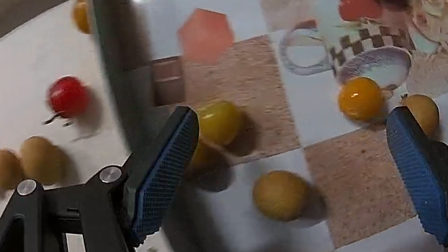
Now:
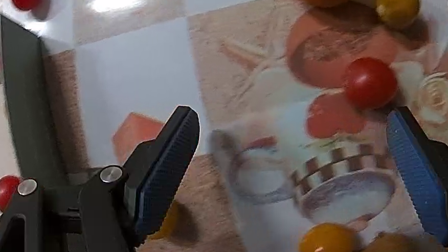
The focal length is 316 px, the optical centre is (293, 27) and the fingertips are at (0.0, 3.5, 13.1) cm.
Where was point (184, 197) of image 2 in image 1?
[243, 73]
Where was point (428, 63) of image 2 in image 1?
out of view
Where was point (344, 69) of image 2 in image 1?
out of view
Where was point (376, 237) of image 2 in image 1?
[400, 105]
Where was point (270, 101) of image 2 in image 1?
out of view
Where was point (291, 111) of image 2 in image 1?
[326, 1]
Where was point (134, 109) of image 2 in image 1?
[199, 5]
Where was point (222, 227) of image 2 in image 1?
[275, 98]
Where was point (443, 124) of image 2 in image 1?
[440, 16]
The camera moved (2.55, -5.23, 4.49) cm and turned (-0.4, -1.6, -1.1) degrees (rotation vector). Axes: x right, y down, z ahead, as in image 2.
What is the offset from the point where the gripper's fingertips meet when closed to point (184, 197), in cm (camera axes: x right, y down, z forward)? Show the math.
Same point in image 1: (243, 73)
Lens distortion: too large to triangulate
Estimated depth ≈ 11.9 cm
Right of the camera ≈ -4.8 cm
Down from the camera ≈ 7.5 cm
From the fingertips = (right, down, depth) - fingertips = (-4.8, 7.5, 11.9) - (0.0, 3.5, 13.1) = (-4.8, 4.0, -1.2) cm
Between the fingers? no
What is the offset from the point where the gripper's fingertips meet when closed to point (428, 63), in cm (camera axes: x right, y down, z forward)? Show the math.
Same point in image 1: out of view, so can't triangulate
Estimated depth ≈ 14.2 cm
Right of the camera ≈ 6.5 cm
Down from the camera ≈ 1.7 cm
From the fingertips = (right, down, depth) - fingertips = (6.5, 1.7, 14.2) - (0.0, 3.5, 13.1) = (6.5, -1.8, 1.1) cm
Between the fingers? no
